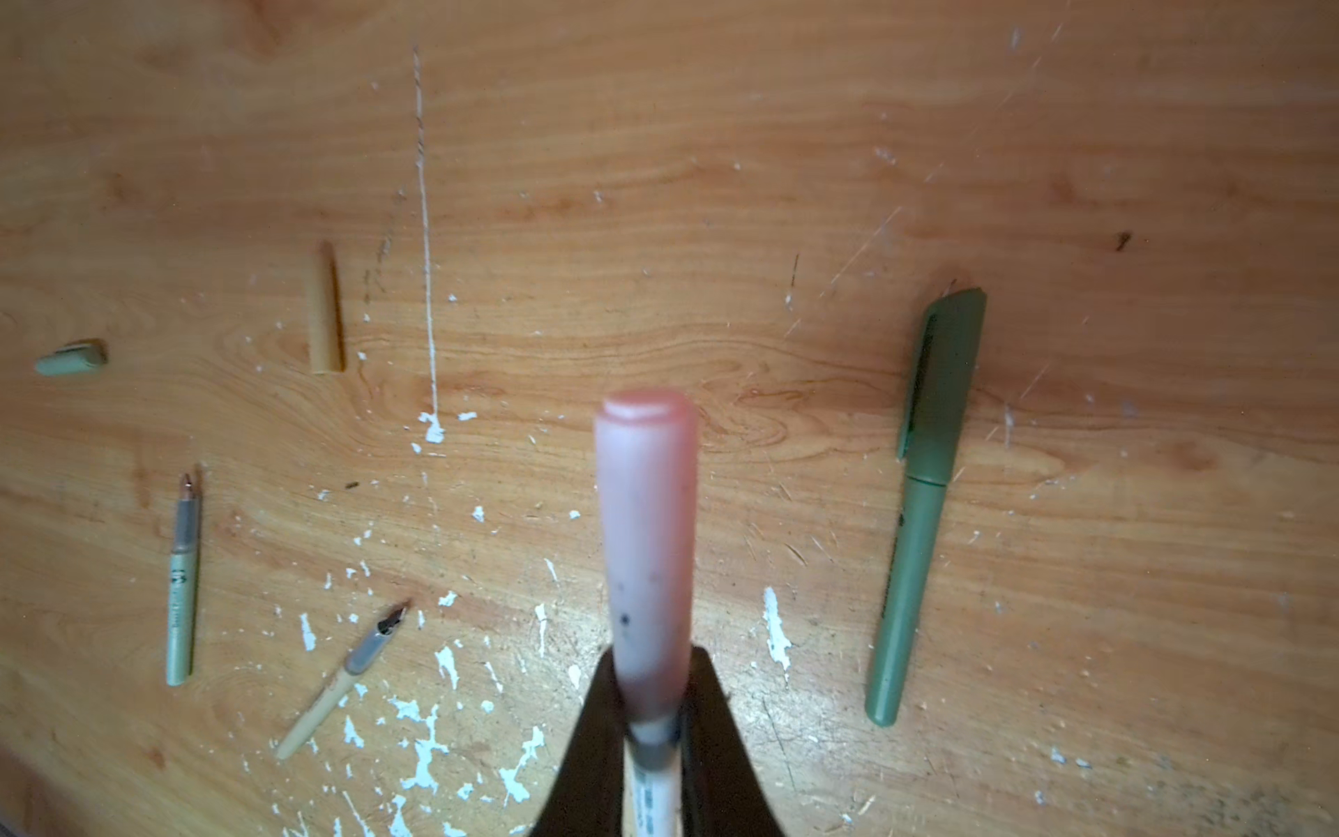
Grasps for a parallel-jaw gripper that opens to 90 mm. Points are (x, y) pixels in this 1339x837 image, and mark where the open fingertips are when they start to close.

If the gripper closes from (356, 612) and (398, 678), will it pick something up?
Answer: Yes

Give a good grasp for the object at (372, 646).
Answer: [[363, 613], [398, 666]]

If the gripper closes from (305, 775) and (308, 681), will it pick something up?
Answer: No

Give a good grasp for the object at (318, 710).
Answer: [[300, 694], [328, 744]]

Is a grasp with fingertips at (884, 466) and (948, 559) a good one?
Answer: No

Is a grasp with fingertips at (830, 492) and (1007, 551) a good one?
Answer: Yes

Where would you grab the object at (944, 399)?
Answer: [[861, 499], [974, 525]]

